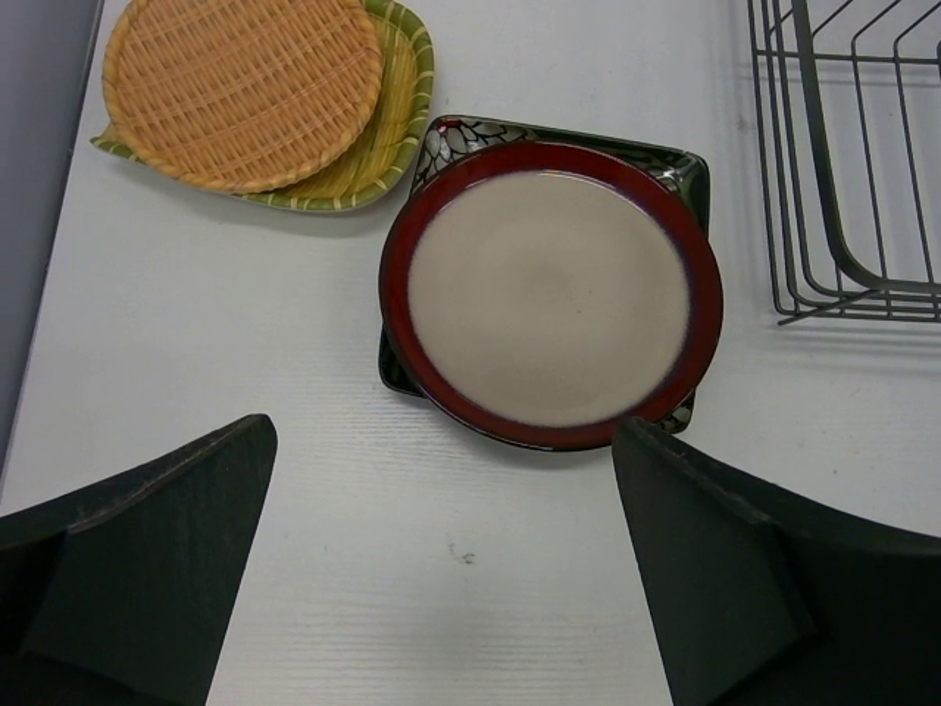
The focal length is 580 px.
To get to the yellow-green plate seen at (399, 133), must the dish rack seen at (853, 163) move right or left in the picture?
left
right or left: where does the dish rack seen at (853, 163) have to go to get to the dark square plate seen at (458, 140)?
left
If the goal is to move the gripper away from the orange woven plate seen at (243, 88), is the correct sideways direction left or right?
right
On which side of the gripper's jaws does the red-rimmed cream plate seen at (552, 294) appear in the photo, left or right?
right
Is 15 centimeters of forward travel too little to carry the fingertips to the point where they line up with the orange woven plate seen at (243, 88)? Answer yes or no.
yes
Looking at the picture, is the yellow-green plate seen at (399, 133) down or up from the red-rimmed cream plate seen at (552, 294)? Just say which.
up
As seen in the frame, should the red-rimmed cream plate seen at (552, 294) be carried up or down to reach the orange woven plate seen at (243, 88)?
up
